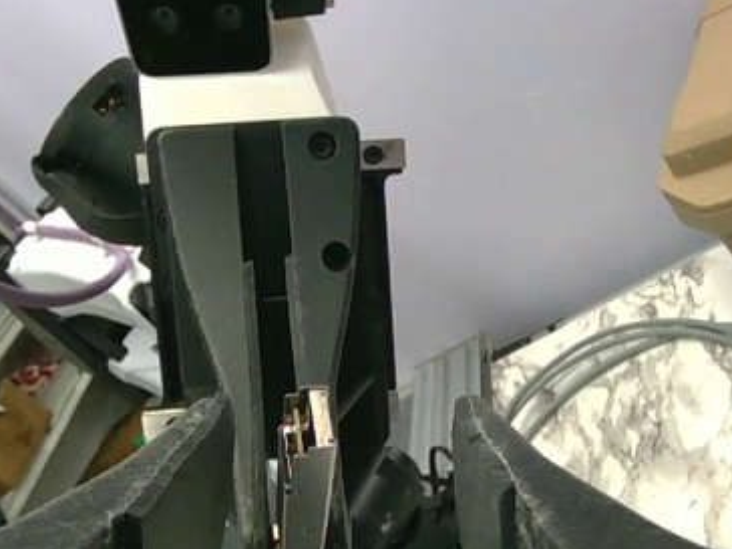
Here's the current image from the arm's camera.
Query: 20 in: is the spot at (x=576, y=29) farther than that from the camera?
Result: yes
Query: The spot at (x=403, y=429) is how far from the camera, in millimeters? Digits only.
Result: 865
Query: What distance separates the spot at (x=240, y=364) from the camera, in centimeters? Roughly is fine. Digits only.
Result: 19
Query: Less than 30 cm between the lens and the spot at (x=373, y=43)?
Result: no
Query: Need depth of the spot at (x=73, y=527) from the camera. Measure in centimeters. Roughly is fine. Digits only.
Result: 8
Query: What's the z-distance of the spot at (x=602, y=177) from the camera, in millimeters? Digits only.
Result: 761
